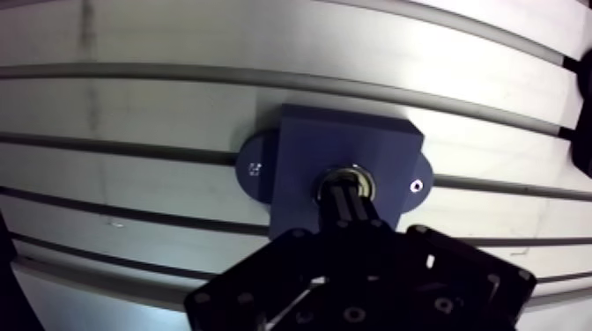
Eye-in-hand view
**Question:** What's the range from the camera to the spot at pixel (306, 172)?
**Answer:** 17.4 centimetres or so.

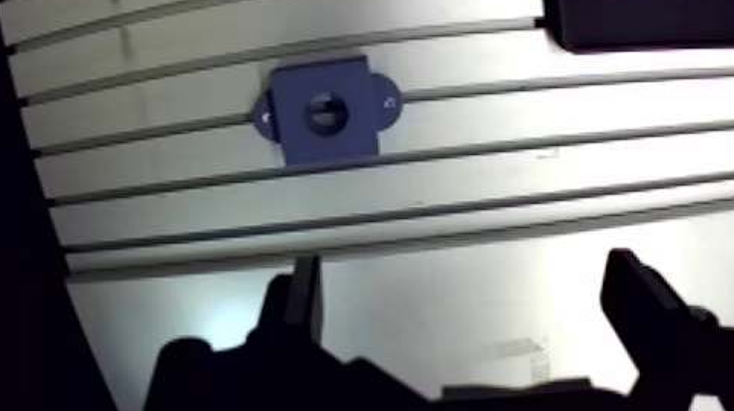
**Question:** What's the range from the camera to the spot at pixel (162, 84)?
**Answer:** 45.6 centimetres or so.

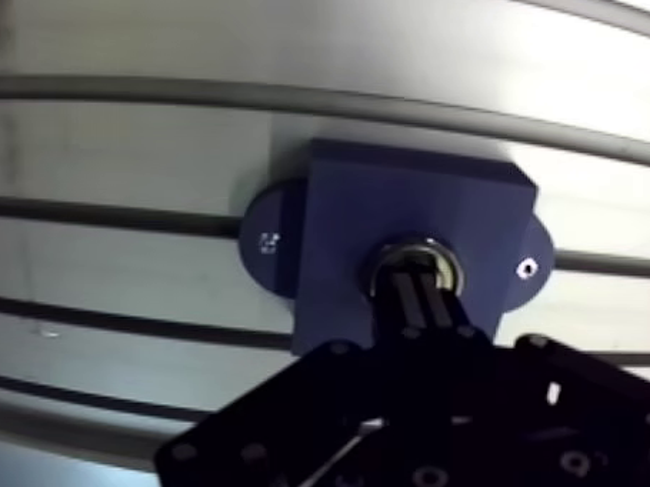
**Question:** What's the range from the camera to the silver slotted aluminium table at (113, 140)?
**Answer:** 18.6 centimetres or so.

